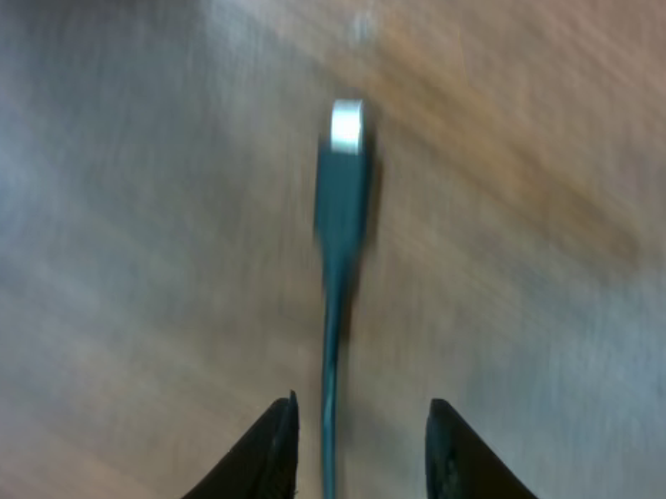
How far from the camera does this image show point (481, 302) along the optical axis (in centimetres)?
11.5

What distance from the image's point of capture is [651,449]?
0.394 ft

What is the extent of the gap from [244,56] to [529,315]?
0.093 metres

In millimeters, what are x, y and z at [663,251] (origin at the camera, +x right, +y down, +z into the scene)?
(80, 1, 106)

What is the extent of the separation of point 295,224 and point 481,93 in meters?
0.053

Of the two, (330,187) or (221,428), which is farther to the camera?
(221,428)

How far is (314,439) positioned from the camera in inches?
5.16

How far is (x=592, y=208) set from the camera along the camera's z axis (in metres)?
0.105

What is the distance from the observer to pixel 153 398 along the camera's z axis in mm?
133

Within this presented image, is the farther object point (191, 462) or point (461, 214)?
point (191, 462)

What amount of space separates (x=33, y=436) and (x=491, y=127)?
155mm

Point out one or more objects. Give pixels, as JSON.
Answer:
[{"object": "cable", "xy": [331, 351]}]

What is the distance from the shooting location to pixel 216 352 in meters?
0.127

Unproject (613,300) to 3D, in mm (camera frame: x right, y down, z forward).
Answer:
(70, 13, 110)

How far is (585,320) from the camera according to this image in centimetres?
11.3

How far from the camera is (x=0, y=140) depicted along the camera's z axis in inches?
4.64

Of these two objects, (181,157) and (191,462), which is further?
(191,462)
